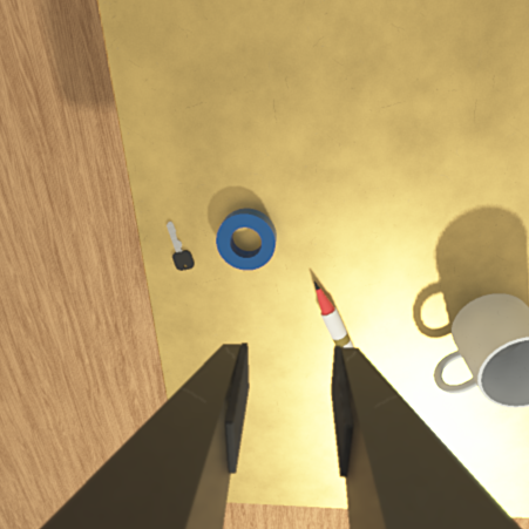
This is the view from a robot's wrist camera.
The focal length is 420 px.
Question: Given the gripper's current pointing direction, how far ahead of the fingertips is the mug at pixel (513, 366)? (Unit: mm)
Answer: 287 mm forward.

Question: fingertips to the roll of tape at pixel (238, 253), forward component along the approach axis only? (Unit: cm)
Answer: Roughly 30.5 cm ahead of the tips.

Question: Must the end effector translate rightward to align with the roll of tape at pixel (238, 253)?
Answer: Nope.

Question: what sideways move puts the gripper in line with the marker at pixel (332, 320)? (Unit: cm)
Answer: It's 4.3 cm right.

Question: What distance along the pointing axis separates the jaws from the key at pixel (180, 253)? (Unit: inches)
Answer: Roughly 12.5 in ahead of the tips.

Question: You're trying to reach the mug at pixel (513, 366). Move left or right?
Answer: Right.

